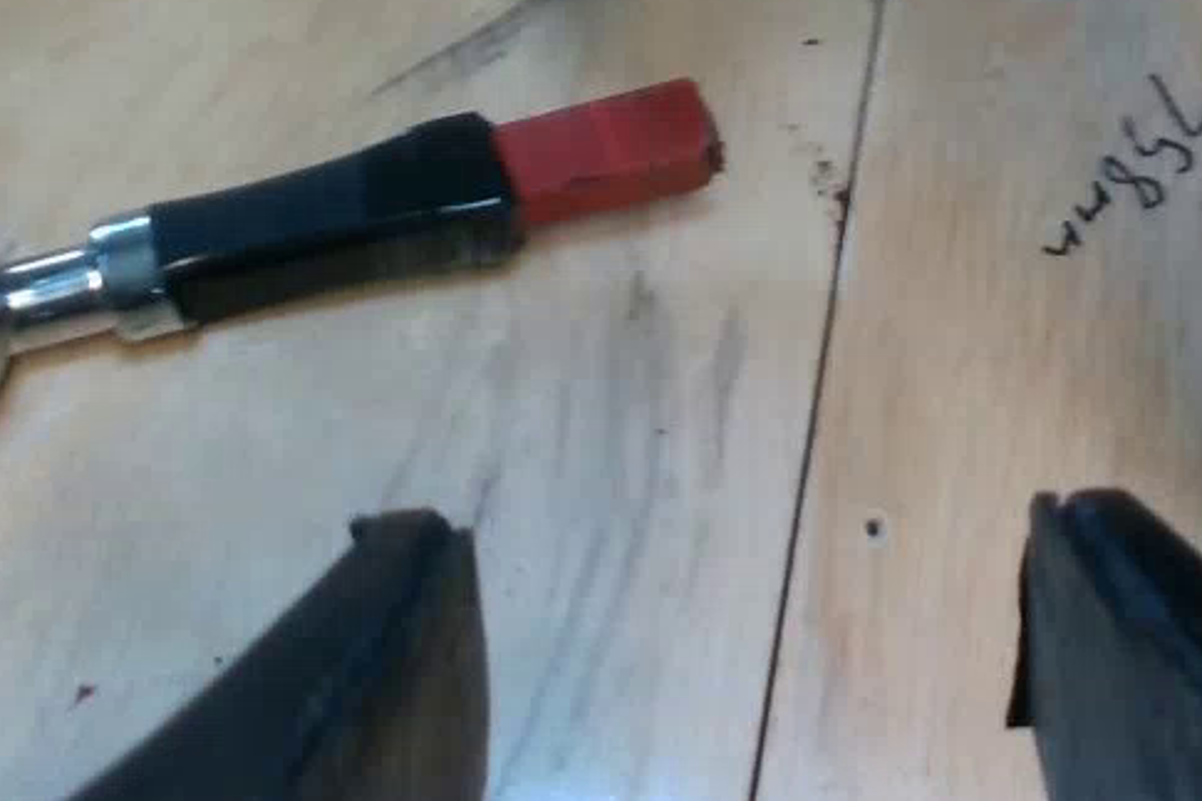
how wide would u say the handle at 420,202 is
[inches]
Close to 1.0 in.
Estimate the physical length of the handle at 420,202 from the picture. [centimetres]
Maybe 7.1 cm.
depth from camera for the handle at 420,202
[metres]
I'd estimate 0.313 m.
